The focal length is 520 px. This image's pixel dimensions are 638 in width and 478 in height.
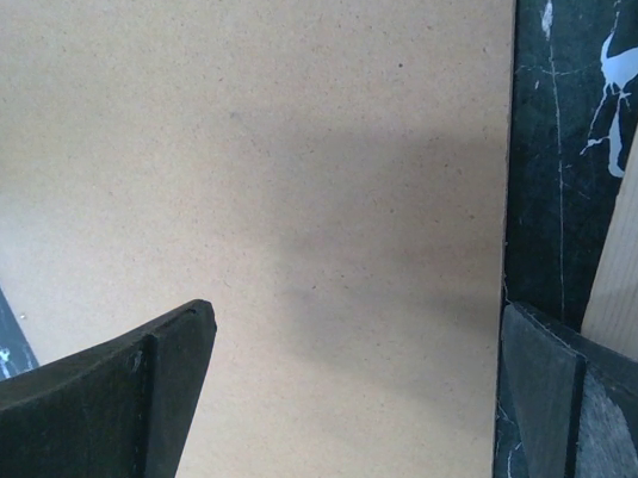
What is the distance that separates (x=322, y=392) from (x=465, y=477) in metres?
0.06

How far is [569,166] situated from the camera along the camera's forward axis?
0.391ft

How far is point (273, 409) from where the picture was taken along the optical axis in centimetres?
23.5

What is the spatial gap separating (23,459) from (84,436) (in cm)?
1.4

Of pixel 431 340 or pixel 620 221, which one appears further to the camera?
pixel 431 340

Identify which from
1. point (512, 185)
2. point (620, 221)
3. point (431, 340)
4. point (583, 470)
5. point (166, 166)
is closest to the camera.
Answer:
point (583, 470)

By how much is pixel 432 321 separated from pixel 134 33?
0.14m

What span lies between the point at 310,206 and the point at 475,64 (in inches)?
2.77

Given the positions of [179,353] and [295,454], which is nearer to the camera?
[179,353]

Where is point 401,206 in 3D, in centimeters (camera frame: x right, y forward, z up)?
(2.4, 15.0, 0.9)

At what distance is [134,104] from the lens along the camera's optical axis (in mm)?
196

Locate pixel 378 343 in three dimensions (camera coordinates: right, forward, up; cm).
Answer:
(2.1, 18.0, -3.7)

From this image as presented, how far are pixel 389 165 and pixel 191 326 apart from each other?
69mm

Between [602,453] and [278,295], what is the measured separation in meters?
0.14

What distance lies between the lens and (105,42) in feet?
0.62

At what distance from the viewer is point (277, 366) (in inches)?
8.61

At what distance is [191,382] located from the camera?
0.14 meters

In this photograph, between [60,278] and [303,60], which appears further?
[60,278]

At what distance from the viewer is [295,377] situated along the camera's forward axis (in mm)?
215

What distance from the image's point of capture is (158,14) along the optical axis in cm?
17.0

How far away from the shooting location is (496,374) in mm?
157

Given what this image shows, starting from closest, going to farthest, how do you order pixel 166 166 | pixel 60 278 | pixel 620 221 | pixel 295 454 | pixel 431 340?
pixel 620 221
pixel 431 340
pixel 166 166
pixel 295 454
pixel 60 278

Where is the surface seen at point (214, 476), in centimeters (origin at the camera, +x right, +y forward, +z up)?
(-5.9, 30.2, -13.7)
